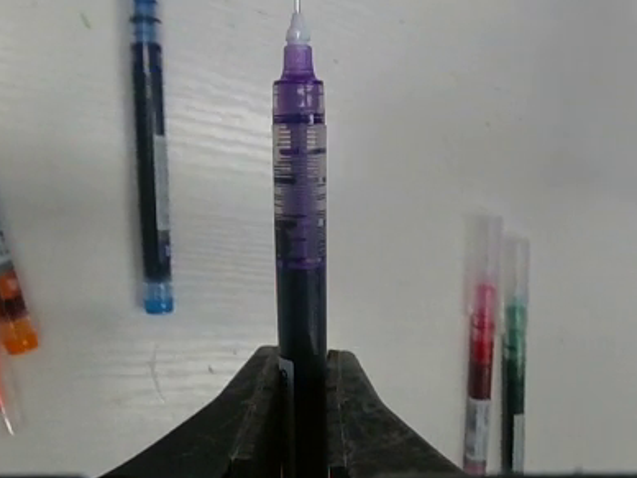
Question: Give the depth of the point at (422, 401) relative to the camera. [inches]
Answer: 10.9 in

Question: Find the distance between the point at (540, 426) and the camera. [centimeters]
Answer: 31.4 cm

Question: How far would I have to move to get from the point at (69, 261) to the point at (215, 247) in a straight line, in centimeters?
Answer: 4.8 cm

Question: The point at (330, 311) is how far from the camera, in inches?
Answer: 9.8 in

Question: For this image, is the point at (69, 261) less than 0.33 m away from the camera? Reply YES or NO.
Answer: YES

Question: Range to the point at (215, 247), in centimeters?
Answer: 22.5 cm

